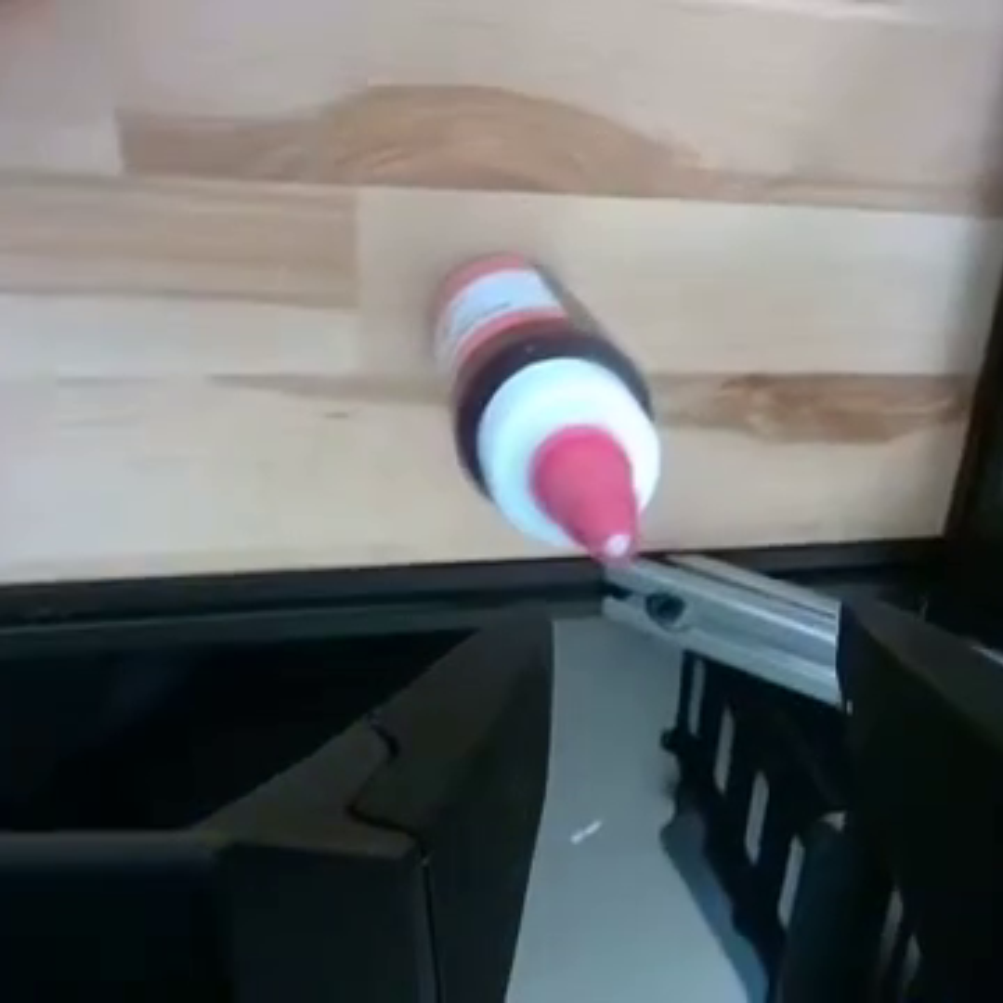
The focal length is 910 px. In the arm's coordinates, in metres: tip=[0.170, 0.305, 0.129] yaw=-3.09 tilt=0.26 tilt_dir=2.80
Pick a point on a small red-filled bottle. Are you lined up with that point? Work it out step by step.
Small red-filled bottle: pixel (558, 436)
Going straight down, the gripper lands at: (640, 508)
Gap right in the image ≈ -0.011 m
Gap up in the image ≈ 0.011 m
Image right, in the arm's axes = (cos(yaw), sin(yaw)) = (cos(-3.09), sin(-3.09)) = (-0.999, -0.052)
Image up, in the arm's axes = (-sin(yaw), cos(yaw)) = (0.052, -0.999)
Move = gap right × image right + gap up × image up = -0.011 × (-0.999, -0.052) + 0.011 × (0.052, -0.999) = (0.012, -0.010) m
Target = tip + move = (0.170, 0.305) + (0.012, -0.010) = (0.182, 0.295) m
Distance to move = √(0.012² + (-0.010)²) = 0.016 m
Lined up (within 0.02 m)? 0.016 < 0.02, so yes
